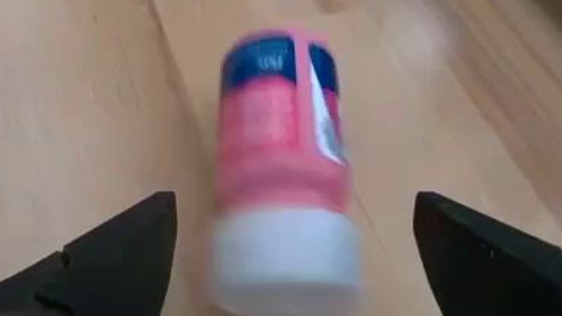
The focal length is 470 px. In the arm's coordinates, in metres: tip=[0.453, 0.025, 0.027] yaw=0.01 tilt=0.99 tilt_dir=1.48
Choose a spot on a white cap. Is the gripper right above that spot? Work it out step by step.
White cap: pixel (283, 273)
Going straight down, the gripper lands at: (302, 208)
Gap right in the image ≈ -0.005 m
Gap up in the image ≈ -0.015 m
Image right, in the arm's axes = (cos(yaw), sin(yaw)) = (cos(0.01), sin(0.01)) = (1.000, 0.010)
Image up, in the arm's axes = (-sin(yaw), cos(yaw)) = (-0.010, 1.000)
Move = gap right · image right + gap up · image up = -0.005 · (1.000, 0.010) + (-0.015) · (-0.010, 1.000) = (-0.005, -0.015) m
Goal = tip + move = (0.453, 0.025) + (-0.005, -0.015) = (0.448, 0.010) m
Distance to move = √((-0.005)² + (-0.015)²) = 0.016 m
Lined up (within 0.02 m)? 0.016 < 0.02, so yes
